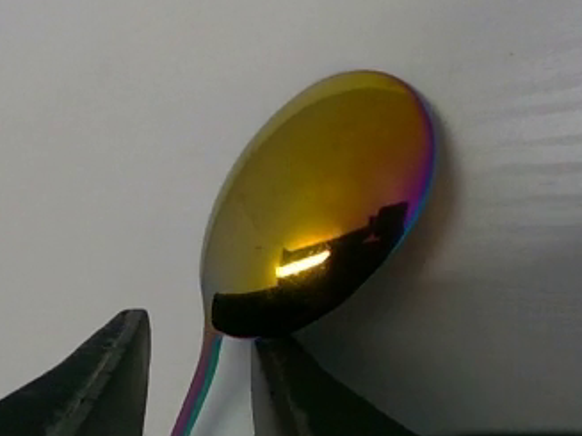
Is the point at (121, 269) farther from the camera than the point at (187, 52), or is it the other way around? Between the point at (187, 52) and the point at (121, 269), the one that lies farther from the camera is the point at (121, 269).
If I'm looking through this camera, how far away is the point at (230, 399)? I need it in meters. The camera sees the point at (230, 399) at a depth of 0.163 m.
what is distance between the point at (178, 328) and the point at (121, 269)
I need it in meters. In the real scene, the point at (178, 328) and the point at (121, 269) are separated by 0.027 m, point to point.
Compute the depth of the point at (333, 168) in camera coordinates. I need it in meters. The photo places the point at (333, 168) at a depth of 0.117 m.
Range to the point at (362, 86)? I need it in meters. From the lens, the point at (362, 86) is about 0.120 m away.
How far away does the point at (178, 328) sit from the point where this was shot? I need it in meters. The camera depth at the point at (178, 328) is 0.173 m.
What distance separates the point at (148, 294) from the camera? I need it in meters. In camera coordinates, the point at (148, 294) has a depth of 0.180 m.
